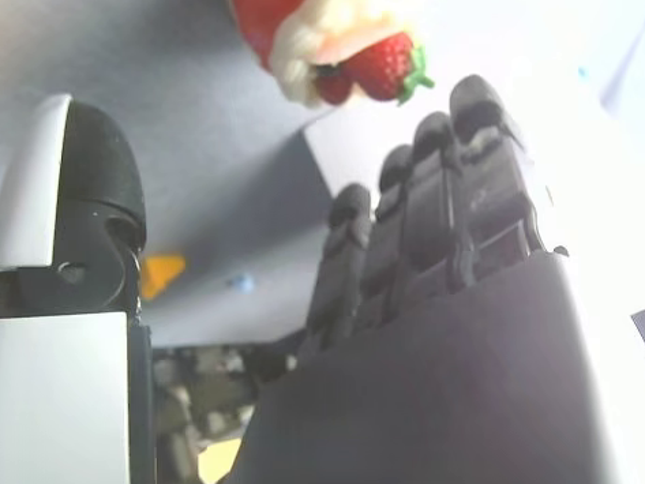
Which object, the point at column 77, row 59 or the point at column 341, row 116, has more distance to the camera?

The point at column 341, row 116

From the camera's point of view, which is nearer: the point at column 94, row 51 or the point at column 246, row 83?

The point at column 94, row 51

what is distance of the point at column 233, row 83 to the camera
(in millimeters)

216 mm

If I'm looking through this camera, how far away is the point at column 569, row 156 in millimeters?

216 mm

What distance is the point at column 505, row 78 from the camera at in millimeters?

235 mm

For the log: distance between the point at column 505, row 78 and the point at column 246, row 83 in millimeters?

135 mm

